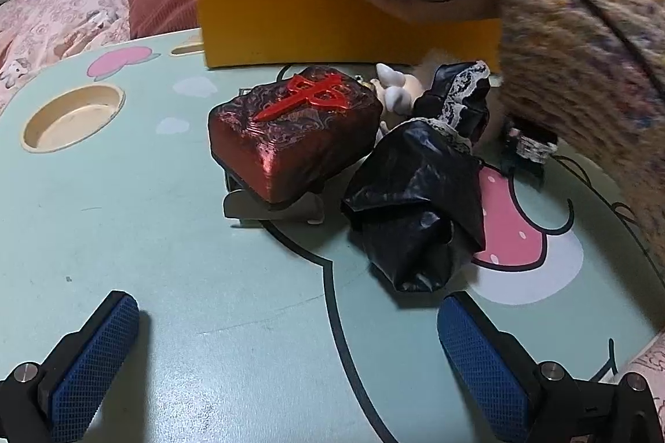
<question>Work out the camera-relative left/right, up/down and forward/back move that takes the orange box @ x=282, y=11 to the spot where the dark red embossed block @ x=288, y=134 is. (Unit: m) Use signs: + is right and down and forward.</question>
<answer>+0.003, +0.097, -0.096</answer>
<question>The gripper's maximum opening is 0.02 m. Is the dark red embossed block @ x=288, y=134 too wide to go between the fingers? Answer yes or no.</question>
<answer>yes</answer>
